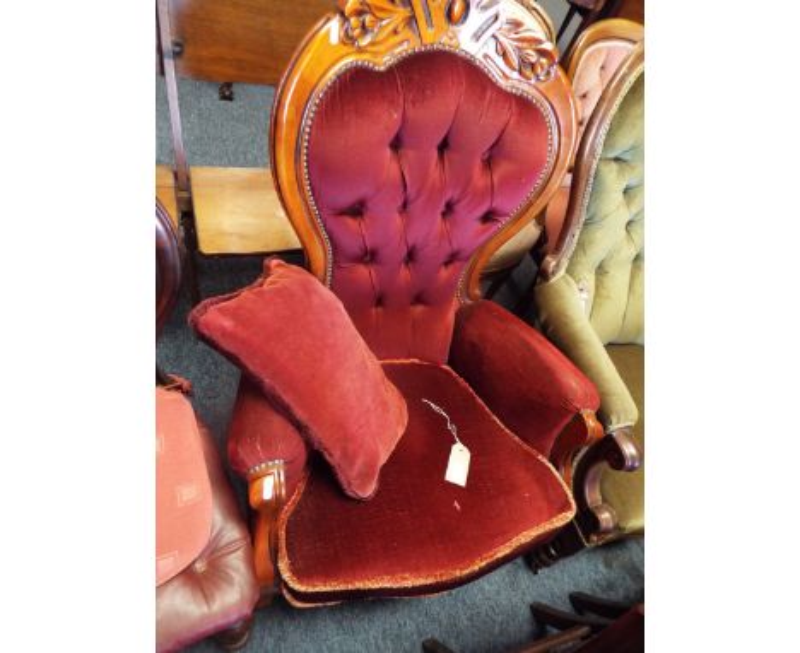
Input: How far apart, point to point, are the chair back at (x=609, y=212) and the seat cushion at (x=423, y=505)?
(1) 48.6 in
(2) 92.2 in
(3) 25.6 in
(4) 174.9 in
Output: 3
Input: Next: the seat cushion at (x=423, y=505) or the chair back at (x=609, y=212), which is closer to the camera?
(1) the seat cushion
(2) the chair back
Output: 1
